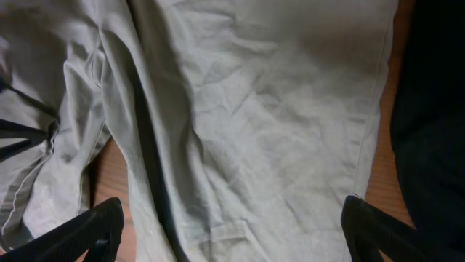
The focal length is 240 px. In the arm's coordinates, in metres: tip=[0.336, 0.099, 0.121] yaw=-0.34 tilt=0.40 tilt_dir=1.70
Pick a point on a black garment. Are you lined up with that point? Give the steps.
Black garment: at (429, 113)
Spot straight below the gripper: (256, 157)
Error right in the image ~ 0.139 m
Error up in the image ~ 0.043 m
Image right, in the arm's axes = (cos(yaw), sin(yaw)) = (cos(-0.34), sin(-0.34)) = (0.943, -0.333)
Image up, in the arm's axes = (-sin(yaw), cos(yaw)) = (0.333, 0.943)
Move = error right * image right + error up * image up = 0.139 * (0.943, -0.333) + 0.043 * (0.333, 0.943) = (0.145, -0.006) m
Goal = tip + move = (0.336, 0.099) + (0.145, -0.006) = (0.481, 0.093) m
Length of the move = sqrt(0.145**2 + (-0.006)**2) = 0.145 m
Lined up (within 0.02 m)? 0.145 >= 0.02, so no
